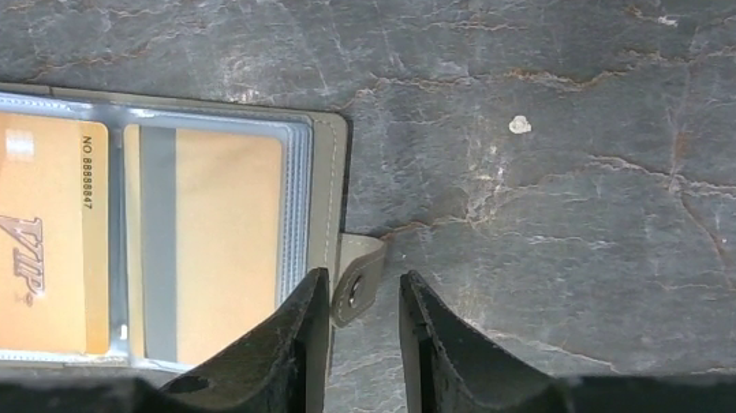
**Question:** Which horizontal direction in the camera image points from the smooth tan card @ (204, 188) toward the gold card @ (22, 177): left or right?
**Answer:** Left.

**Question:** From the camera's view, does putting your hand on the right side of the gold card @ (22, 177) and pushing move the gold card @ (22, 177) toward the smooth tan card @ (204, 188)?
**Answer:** No.

